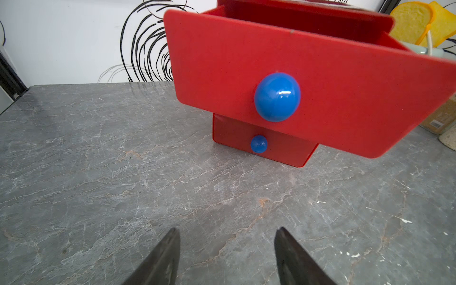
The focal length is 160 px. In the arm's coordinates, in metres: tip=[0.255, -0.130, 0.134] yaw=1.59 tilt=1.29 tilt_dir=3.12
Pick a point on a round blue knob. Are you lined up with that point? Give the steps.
Round blue knob: pixel (277, 93)
Going straight down, the gripper lands at: (211, 279)
Offset right in the image ≈ 0.024 m
Offset up in the image ≈ 0.057 m
Image right, in the arm's axes = (cos(yaw), sin(yaw)) = (cos(1.59), sin(1.59)) = (-0.019, 1.000)
Image up, in the arm's axes = (-sin(yaw), cos(yaw)) = (-1.000, -0.019)
Move = offset right × image right + offset up × image up = 0.024 × (-0.019, 1.000) + 0.057 × (-1.000, -0.019) = (-0.057, 0.023) m
Goal = tip + move = (0.255, -0.130) + (-0.057, 0.023) = (0.198, -0.107) m
Length of the move = √((-0.057)² + 0.023²) = 0.061 m
Lined up (within 0.02 m)? 0.061 ≥ 0.02, so no
